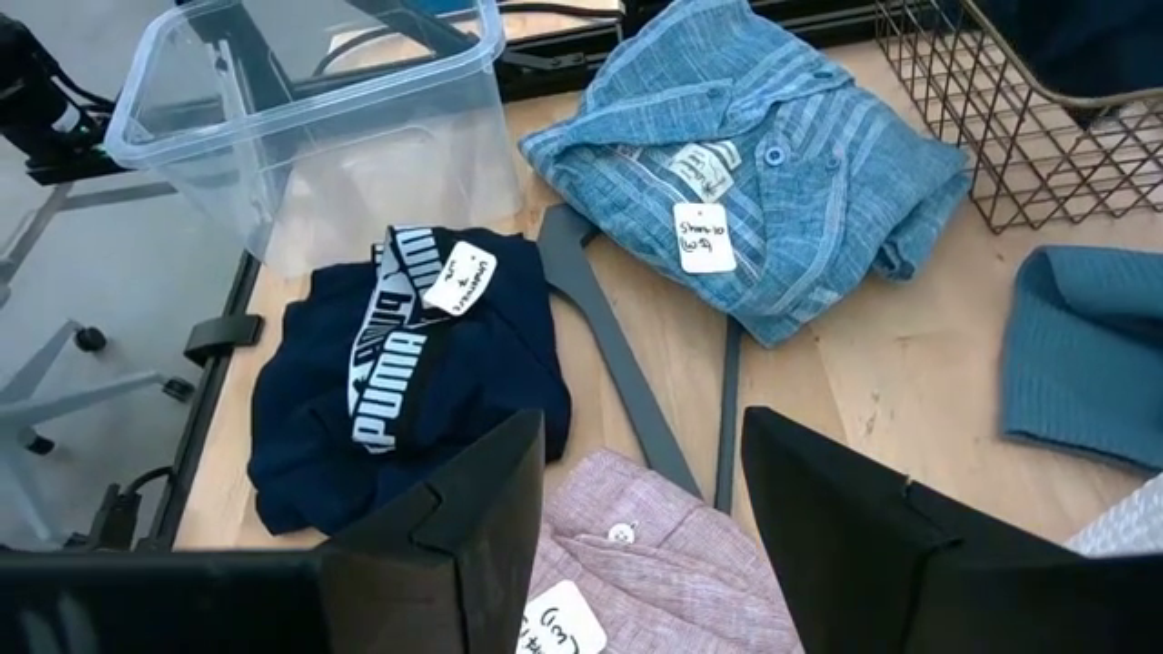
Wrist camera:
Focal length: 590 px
Query: Estimate the camera-relative 3D coordinates of the white tag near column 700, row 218. Units: centimeters. Axes: x right, y down, z forward.
Result: (7.5, -7.1, 37.7)
